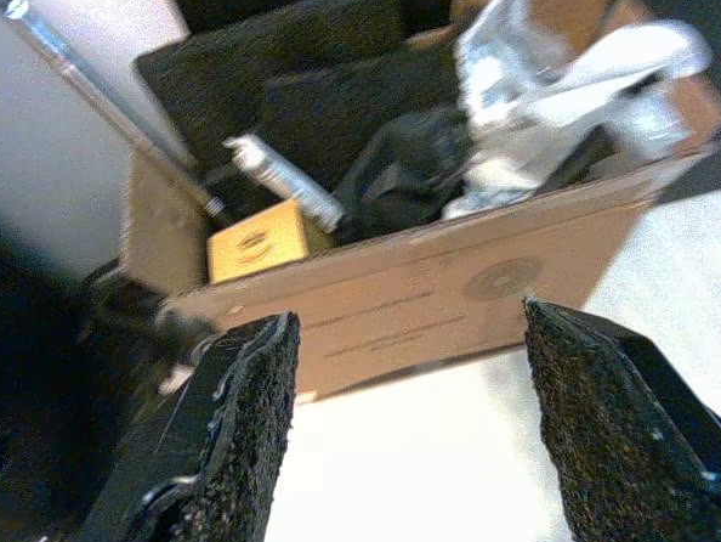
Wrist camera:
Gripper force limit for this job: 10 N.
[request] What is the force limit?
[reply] The gripper force limit is 10 N.
[request] Can you tell how far the white tube @ 282,179 is from the camera?
[reply] 43.8 cm
[request] 90 cm: is pixel 145,260 farther than that from the camera?
[reply] no
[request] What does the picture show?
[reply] A blurry wrist view of two dark, rough-surfaced gripper fingers in front of an open cardboard box holding black items, a yellow box, a whitish tube-like object and crumpled clear or white plastic.
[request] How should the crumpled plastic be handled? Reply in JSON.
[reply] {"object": "crumpled plastic", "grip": "pinch a loose fold", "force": "light", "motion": "lift slowly", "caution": "it may snag on nearby items"}
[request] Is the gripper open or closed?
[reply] Open, with nothing held.
[request] Is pixel 125,85 nearer than 88 cm to the camera or not?
[reply] yes
